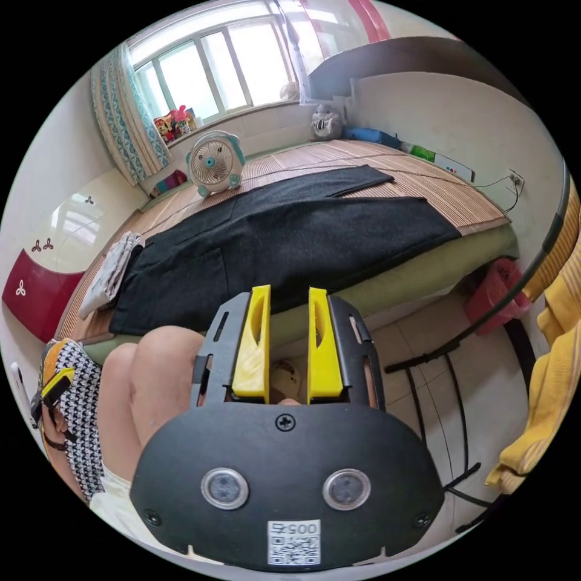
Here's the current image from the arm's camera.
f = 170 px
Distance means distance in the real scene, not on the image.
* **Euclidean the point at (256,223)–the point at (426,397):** 913 millimetres
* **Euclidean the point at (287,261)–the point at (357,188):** 362 millimetres
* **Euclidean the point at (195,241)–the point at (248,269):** 211 millimetres
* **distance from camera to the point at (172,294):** 375 millimetres
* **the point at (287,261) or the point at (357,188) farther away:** the point at (357,188)
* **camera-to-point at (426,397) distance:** 508 millimetres
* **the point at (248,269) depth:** 347 millimetres
